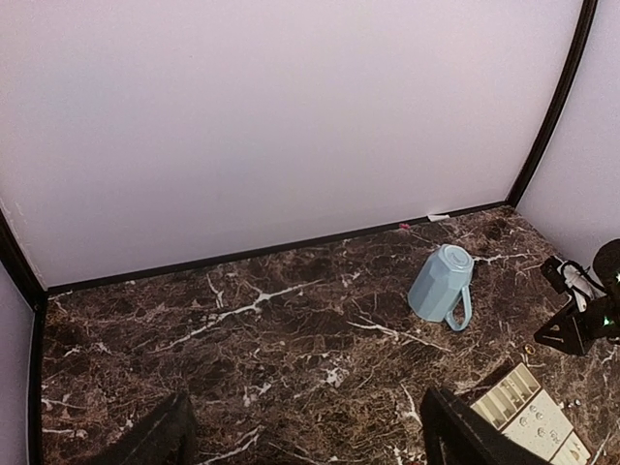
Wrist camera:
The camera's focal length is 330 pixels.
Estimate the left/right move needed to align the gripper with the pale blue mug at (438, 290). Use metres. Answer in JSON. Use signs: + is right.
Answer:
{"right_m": 0.197}
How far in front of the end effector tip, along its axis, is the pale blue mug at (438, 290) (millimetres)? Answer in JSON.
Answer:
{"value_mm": 325}
